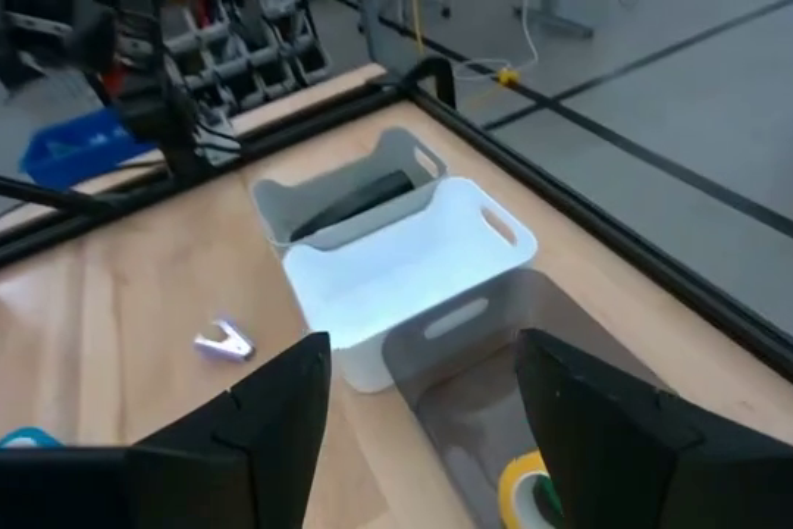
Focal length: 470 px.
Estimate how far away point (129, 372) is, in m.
0.483
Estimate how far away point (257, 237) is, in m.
0.601
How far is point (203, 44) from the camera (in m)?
2.052
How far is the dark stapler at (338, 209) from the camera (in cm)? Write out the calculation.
Real size: about 13.5 cm
Endpoints: (295, 229), (407, 178)
Size in the image = sqrt((407 - 295)^2 + (229 - 178)^2) = 123 px
Depth = focal length * real size / size in the image = 470 * 13.5 / 123 = 51.6 cm
